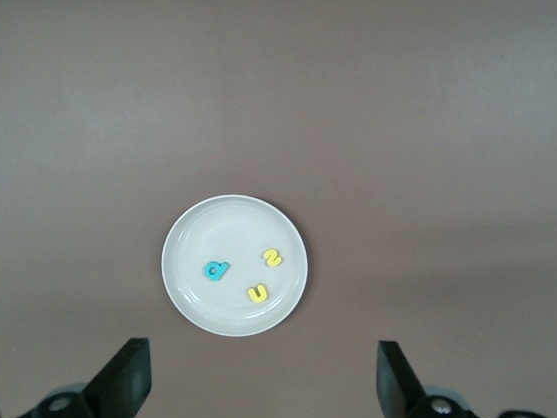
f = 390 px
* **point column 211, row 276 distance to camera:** 54.4 cm
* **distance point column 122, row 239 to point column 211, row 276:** 13.9 cm
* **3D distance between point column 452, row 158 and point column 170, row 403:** 54.2 cm
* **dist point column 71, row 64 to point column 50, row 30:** 5.1 cm
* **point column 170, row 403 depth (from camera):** 58.5 cm
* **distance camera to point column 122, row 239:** 55.7 cm
